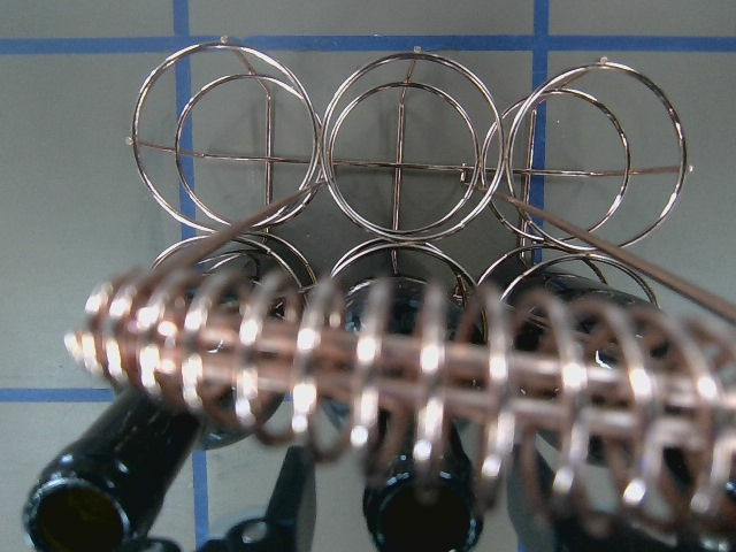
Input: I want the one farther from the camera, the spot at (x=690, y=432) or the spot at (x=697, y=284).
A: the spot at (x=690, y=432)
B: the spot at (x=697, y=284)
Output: B: the spot at (x=697, y=284)
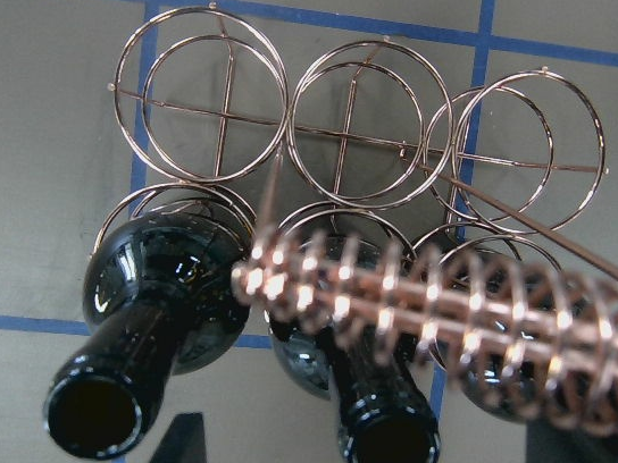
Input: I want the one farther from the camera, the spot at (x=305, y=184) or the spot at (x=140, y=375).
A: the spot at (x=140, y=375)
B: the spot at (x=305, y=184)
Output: B: the spot at (x=305, y=184)
